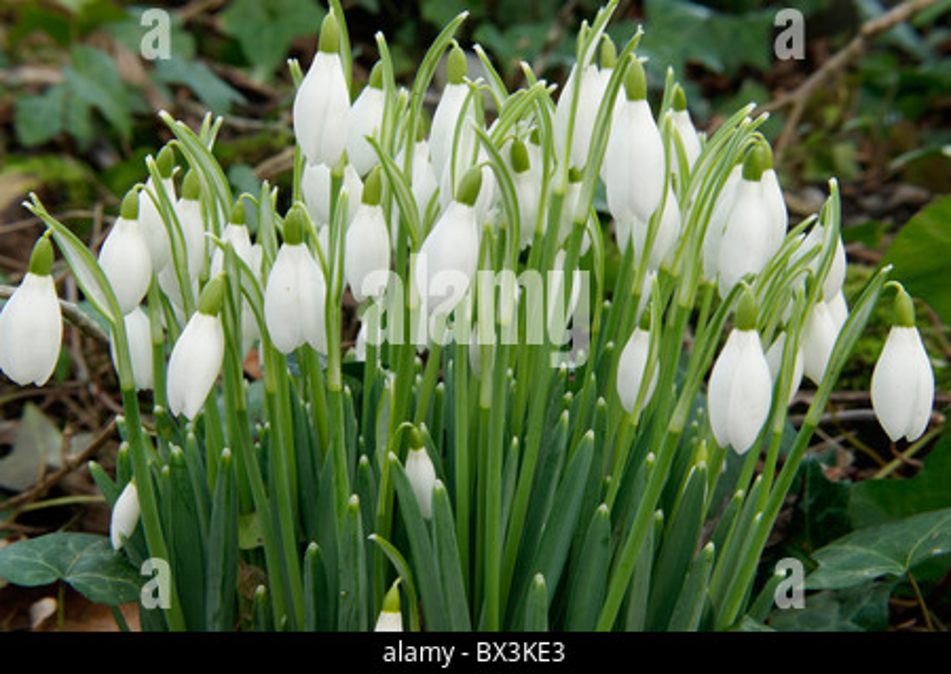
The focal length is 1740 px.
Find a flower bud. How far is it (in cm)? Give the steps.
Location: (125, 516)
Edges: (117, 550), (134, 482)
Span in the image = sqrt((134 - 117)^2 + (550 - 482)^2) = 70 px
Real span ≈ 1.3 cm
Distance from the camera = focal length * real span / span in the image = 1740 * 1.3 / 70 = 32.3 cm
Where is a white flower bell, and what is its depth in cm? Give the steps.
Location: (635, 153)
Edges: (632, 58), (632, 216)
Span in the image = 216 - 58 = 158 px
Real span ≈ 2.7 cm
Distance from the camera = focal length * real span / span in the image = 1740 * 2.7 / 158 = 29.7 cm
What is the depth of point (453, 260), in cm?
28.2
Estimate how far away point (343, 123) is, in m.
0.304
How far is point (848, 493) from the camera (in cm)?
38.6
